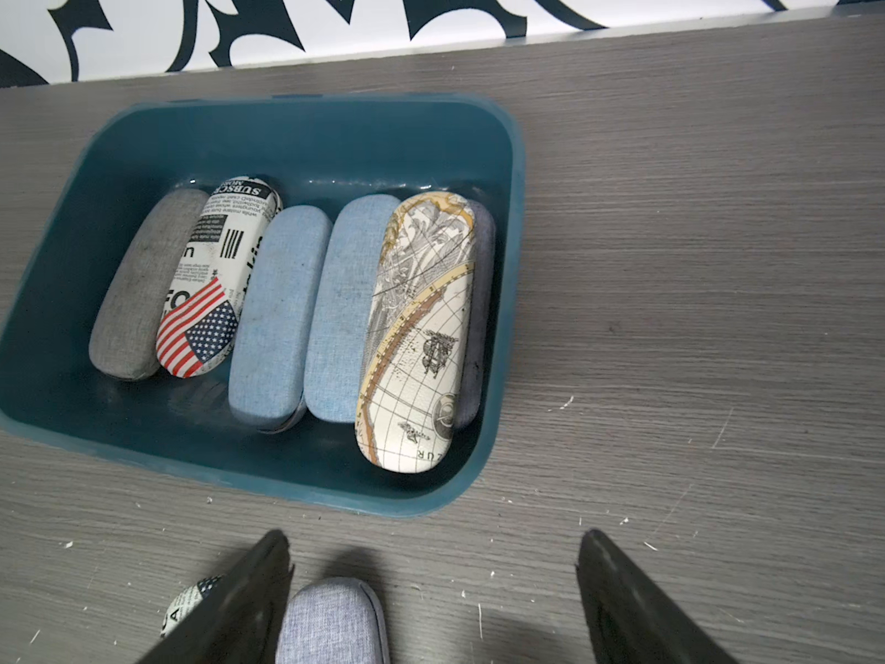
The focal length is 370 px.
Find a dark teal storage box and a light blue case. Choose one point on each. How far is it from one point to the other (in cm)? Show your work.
Dark teal storage box: pixel (347, 146), depth ~ 29.3 cm
Light blue case: pixel (266, 385), depth ~ 24.9 cm
Gap across the image ~ 17.6 cm
Depth gap = 29.3 - 24.9 = 4.4 cm
Straight-line distance = sqrt(gap across the image**2 + depth gap**2) = sqrt(17.6**2 + 4.4**2) = 18.1 cm
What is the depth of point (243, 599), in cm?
7.2
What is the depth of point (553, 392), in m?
0.26
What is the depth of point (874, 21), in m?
0.29
